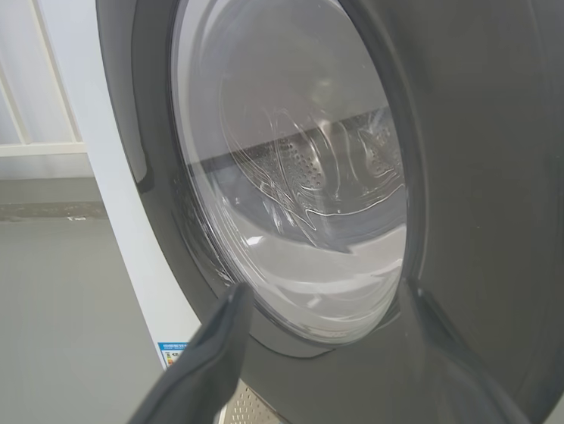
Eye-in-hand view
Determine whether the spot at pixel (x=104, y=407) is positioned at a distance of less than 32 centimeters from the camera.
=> No
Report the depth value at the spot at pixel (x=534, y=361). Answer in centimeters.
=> 12 centimeters
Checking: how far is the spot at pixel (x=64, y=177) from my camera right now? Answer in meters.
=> 1.50 meters
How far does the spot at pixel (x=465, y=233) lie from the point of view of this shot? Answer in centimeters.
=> 12 centimeters
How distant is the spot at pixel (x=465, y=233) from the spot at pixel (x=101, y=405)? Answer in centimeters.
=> 75 centimeters
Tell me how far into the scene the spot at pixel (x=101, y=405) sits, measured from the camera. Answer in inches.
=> 27 inches
